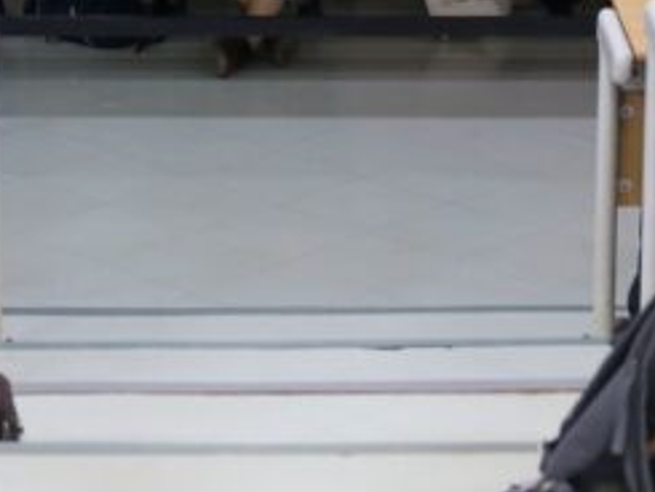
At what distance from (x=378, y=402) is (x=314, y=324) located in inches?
32.2

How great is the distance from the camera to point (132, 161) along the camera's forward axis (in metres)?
5.75

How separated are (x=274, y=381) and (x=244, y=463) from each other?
803 millimetres

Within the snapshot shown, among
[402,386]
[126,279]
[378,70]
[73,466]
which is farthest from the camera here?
[378,70]

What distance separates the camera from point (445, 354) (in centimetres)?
431

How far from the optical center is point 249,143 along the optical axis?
5885 mm

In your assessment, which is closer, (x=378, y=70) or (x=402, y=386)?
(x=402, y=386)

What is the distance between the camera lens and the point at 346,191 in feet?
18.3

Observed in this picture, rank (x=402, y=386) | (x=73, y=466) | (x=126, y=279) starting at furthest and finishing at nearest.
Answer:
(x=126, y=279)
(x=402, y=386)
(x=73, y=466)

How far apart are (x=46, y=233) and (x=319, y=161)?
0.68m

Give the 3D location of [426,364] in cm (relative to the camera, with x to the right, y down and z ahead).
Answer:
(14, 17, 422)

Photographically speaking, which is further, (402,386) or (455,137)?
(455,137)

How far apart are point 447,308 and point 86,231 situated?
0.80m

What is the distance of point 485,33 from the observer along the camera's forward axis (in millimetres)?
6093

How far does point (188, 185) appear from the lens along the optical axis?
5.59 metres

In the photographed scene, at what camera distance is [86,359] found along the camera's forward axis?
4.39 meters

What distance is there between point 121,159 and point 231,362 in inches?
61.6

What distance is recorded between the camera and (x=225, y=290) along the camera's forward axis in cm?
501

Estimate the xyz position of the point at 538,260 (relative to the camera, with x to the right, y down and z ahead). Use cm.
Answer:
(38, 3, 517)

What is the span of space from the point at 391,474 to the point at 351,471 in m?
0.05

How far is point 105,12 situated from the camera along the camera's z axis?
256 inches

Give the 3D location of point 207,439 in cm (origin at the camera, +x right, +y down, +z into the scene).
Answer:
(-15, 25, 372)
